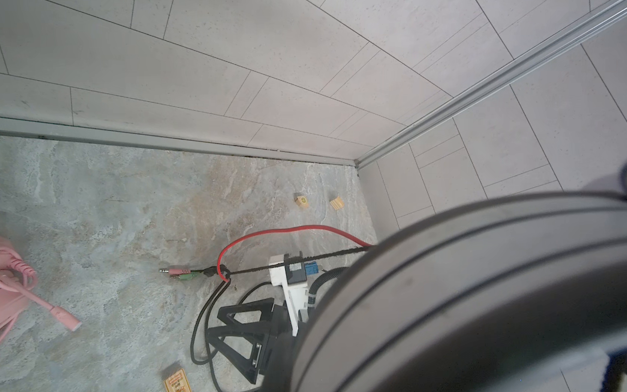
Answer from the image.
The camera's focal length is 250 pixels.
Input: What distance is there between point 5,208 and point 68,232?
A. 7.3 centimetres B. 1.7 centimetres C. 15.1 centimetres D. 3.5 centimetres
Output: A. 7.3 centimetres
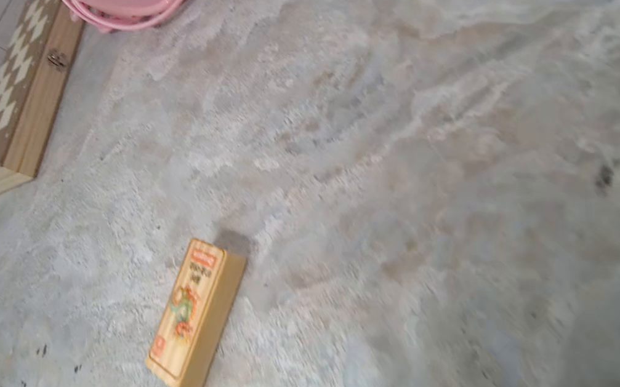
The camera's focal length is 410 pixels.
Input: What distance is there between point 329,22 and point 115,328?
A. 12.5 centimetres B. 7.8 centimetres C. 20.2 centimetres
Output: C. 20.2 centimetres
